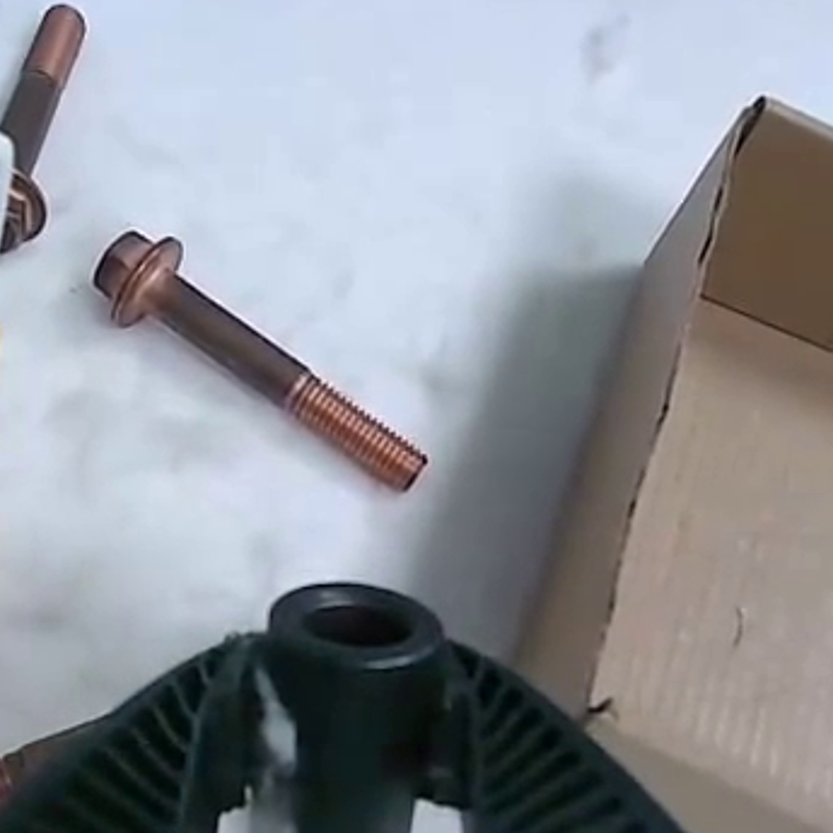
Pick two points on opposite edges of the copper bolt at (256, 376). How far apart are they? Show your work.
True size ≈ 6.1 cm
Endpoints: (108, 248), (352, 460)
Size in the image = √((352 - 108)² + (460 - 248)²) = 323 px
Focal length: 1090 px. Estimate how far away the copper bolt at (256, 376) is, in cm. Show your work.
Distance = focal length × true size / size in the image = 1090 × 6.1 / 323 = 20.6 cm
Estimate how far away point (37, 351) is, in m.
0.209
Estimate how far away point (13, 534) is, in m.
0.189
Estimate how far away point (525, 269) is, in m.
0.250
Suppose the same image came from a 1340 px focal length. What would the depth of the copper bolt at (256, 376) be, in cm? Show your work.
Distance = focal length × true size / size in the image = 1340 × 6.1 / 323 = 25.3 cm
